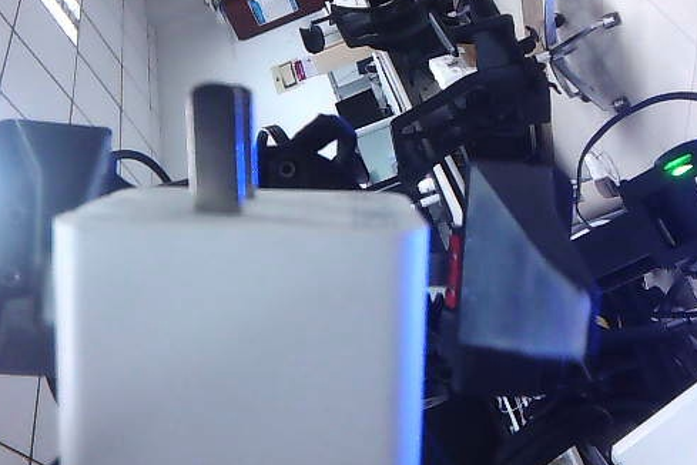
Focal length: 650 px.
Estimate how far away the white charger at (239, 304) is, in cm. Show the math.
True span ≈ 4.7 cm
Opposite edges: (54, 304), (424, 304)
Span in pixels = 424 - 54 = 370 px
Distance = focal length × true span / span in pixels = 650 × 4.7 / 370 = 8.3 cm
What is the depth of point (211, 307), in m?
0.081
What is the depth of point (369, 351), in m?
0.081
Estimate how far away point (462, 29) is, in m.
2.774
